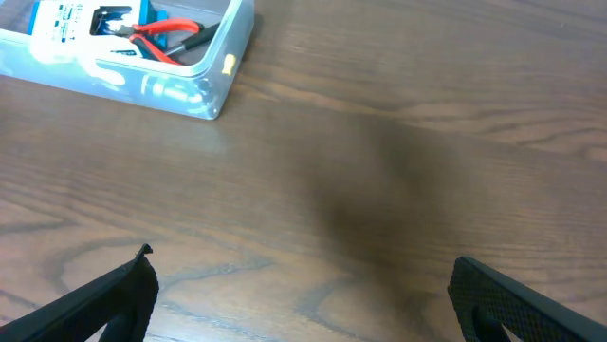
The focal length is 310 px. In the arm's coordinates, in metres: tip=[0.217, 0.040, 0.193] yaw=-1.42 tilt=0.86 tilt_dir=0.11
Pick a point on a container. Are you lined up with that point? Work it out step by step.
Container: pixel (184, 89)
Spot straight below the gripper: (290, 300)
Gap right in the image ≈ -0.103 m
Gap up in the image ≈ 0.175 m
Image right, in the arm's axes = (cos(yaw), sin(yaw)) = (cos(-1.42), sin(-1.42)) = (0.150, -0.989)
Image up, in the arm's axes = (-sin(yaw), cos(yaw)) = (0.989, 0.150)
Move = gap right · image right + gap up · image up = -0.103 · (0.150, -0.989) + 0.175 · (0.989, 0.150) = (0.158, 0.128) m
Target = tip + move = (0.217, 0.040) + (0.158, 0.128) = (0.375, 0.168) m
Length of the move = √(0.158² + 0.128²) = 0.203 m
Lined up (within 0.02 m)? 0.203 ≥ 0.02, so no
